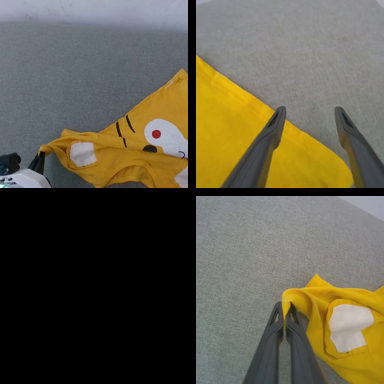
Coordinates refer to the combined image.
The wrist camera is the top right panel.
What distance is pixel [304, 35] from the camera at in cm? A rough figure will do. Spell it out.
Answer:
twenty-two centimetres
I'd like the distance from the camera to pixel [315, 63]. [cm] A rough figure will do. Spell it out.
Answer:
twenty centimetres
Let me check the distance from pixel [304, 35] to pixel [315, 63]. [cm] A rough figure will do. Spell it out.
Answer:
six centimetres
